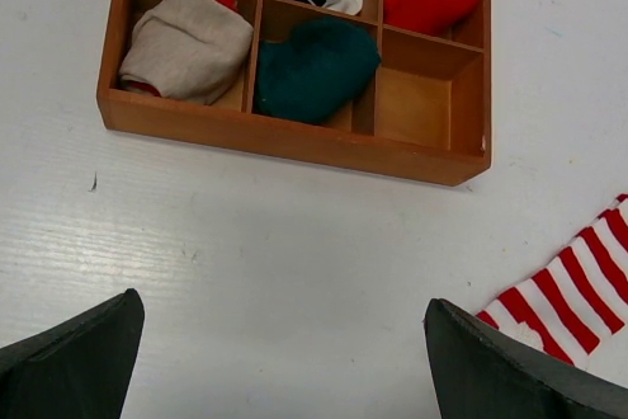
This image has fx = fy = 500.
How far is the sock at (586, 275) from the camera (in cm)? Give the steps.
Physical size ≈ 8.5 cm
Endpoints: (564, 247), (626, 324)
Size in pixels = √((626 - 564)² + (324 - 247)²) = 99 px
Depth = focal length · physical size / size in pixels = 500 · 8.5 / 99 = 42.9 cm
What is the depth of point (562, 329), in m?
0.394
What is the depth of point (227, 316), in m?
0.330
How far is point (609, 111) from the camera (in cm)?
44.6
